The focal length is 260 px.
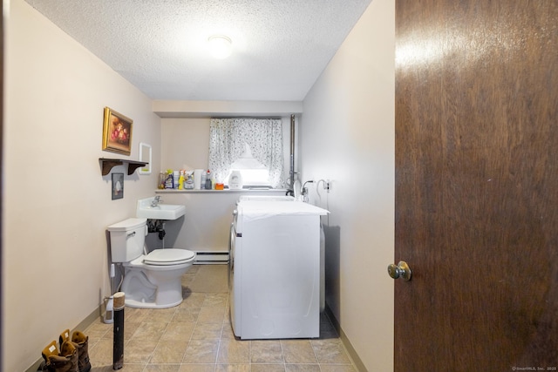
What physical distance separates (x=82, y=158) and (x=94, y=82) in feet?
2.28

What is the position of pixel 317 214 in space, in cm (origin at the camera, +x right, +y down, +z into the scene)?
(29, 22, 197)

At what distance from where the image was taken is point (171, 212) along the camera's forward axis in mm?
3092

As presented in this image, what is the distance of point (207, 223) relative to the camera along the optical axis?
381 cm

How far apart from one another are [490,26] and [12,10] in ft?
7.39

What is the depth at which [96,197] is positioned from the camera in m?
2.24

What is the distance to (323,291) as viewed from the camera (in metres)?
2.12

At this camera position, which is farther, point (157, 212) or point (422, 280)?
point (157, 212)

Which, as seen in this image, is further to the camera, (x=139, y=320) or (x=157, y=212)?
(x=157, y=212)

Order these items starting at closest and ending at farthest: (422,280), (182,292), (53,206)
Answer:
(422,280)
(53,206)
(182,292)

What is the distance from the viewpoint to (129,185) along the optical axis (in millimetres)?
2855

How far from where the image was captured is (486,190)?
0.54 m

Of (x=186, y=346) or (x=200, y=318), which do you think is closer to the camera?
(x=186, y=346)

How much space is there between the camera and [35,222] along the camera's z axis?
1608mm

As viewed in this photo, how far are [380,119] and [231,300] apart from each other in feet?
5.96

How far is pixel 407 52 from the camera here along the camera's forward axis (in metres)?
0.81

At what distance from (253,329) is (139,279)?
4.41 ft

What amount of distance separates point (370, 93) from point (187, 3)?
121cm

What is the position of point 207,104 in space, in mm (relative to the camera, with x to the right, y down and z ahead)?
(-988, -1126, 3557)

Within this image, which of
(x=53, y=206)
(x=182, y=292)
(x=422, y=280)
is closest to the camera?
(x=422, y=280)

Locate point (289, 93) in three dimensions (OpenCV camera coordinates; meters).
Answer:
(0.14, -1.16, 3.25)

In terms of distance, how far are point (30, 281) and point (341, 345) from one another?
2.11 metres

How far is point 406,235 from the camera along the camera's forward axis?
0.83 m
